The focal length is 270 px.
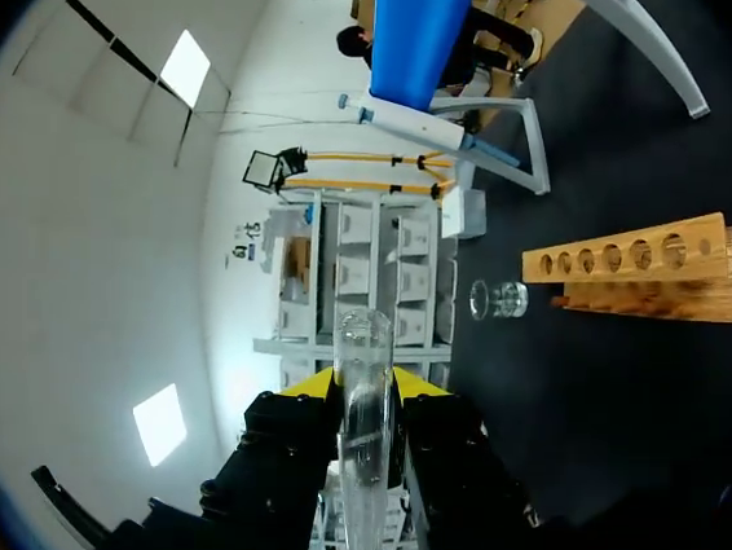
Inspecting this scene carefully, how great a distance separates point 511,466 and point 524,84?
0.66 m

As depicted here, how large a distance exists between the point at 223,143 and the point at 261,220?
3.414 feet

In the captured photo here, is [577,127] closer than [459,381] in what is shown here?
Yes

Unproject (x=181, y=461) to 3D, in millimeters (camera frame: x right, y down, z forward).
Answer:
(-1778, 1814, 1713)

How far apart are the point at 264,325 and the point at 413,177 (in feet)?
6.30

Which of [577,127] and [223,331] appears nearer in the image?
[577,127]

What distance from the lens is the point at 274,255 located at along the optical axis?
1.96 meters

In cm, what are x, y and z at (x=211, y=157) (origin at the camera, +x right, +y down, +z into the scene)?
(-160.1, -121.4, 230.9)

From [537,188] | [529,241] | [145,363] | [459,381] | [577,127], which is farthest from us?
[145,363]

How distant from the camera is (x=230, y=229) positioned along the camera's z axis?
2377 mm

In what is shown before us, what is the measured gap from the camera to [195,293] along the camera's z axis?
2317 millimetres

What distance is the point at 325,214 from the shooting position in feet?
7.60

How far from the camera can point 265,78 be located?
2.35 meters

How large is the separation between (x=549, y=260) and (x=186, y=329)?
274.1 centimetres

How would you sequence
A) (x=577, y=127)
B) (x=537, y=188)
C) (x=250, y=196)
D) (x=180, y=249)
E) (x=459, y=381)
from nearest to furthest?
(x=577, y=127) < (x=537, y=188) < (x=459, y=381) < (x=180, y=249) < (x=250, y=196)

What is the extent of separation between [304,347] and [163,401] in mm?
1379

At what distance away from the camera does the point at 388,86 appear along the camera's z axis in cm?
23.8

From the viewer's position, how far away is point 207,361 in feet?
7.91

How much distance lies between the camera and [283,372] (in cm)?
194.7

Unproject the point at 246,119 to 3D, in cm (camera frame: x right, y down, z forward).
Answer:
(-126.6, -163.9, 235.0)

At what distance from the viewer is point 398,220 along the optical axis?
193.2 cm

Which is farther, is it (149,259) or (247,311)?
(247,311)

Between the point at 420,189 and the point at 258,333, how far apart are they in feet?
6.24
